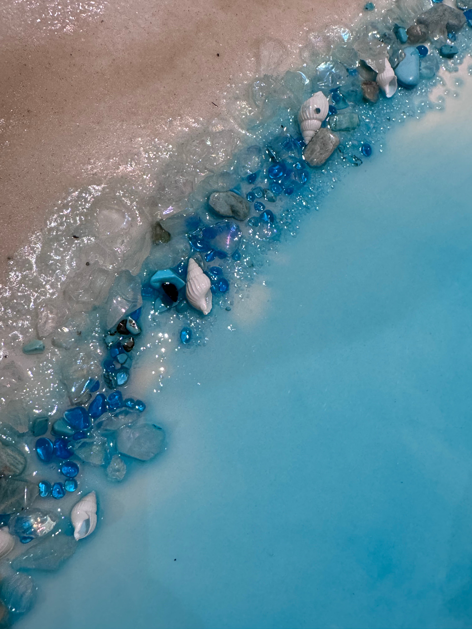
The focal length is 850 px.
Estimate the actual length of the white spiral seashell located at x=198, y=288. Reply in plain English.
close to 0.7 inches
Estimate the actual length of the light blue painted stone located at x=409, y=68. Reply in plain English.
close to 0.5 inches
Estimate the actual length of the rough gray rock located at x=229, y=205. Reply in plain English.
close to 0.5 inches
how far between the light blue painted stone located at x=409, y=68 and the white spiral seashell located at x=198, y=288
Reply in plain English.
It comes to 3.9 inches.
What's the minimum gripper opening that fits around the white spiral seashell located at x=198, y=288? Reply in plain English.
0.3 inches wide.
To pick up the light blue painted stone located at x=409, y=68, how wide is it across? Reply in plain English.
Somewhere near 0.3 inches.
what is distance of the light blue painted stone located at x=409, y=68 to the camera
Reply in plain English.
The camera is 10.8 inches from the light blue painted stone located at x=409, y=68.
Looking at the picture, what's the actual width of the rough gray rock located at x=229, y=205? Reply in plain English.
I'd say 0.3 inches.
